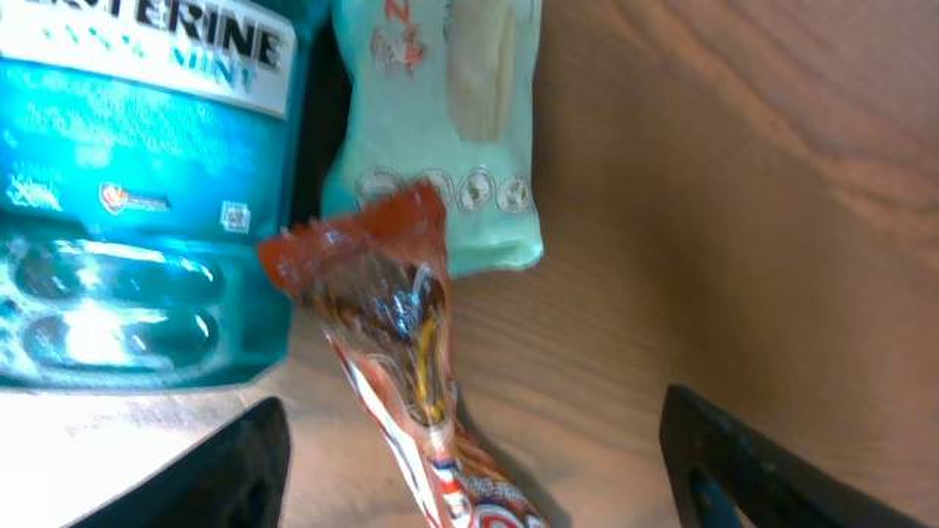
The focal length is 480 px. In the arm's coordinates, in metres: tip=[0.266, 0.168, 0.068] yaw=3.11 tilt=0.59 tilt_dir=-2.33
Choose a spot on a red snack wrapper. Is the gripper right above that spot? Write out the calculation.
Red snack wrapper: at (391, 338)
Spot straight below the gripper: (411, 392)
Offset right in the image ≈ -0.006 m
Offset up in the image ≈ 0.015 m
Image right, in the arm's axes = (cos(yaw), sin(yaw)) = (cos(3.11), sin(3.11)) = (-1.000, 0.032)
Image up, in the arm's axes = (-sin(yaw), cos(yaw)) = (-0.032, -1.000)
Move = offset right × image right + offset up × image up = -0.006 × (-1.000, 0.032) + 0.015 × (-0.032, -1.000) = (0.006, -0.015) m
New position = tip + move = (0.266, 0.168) + (0.006, -0.015) = (0.272, 0.153) m
Length of the move = √(0.006² + (-0.015)²) = 0.016 m
Lined up (within 0.02 m)? 0.016 < 0.02, so yes
